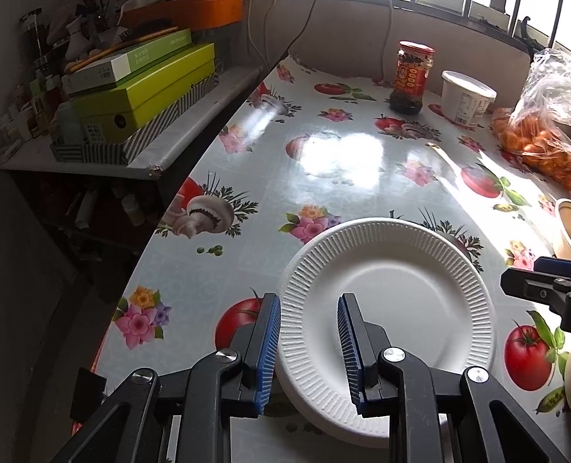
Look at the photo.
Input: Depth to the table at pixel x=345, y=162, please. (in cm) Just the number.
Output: 34.2
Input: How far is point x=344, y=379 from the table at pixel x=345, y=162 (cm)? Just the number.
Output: 26.0
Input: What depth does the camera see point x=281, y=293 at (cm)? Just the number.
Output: 19.3
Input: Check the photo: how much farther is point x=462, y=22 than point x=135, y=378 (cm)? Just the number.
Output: 37.1
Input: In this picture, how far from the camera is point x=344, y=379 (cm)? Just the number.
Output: 16.6
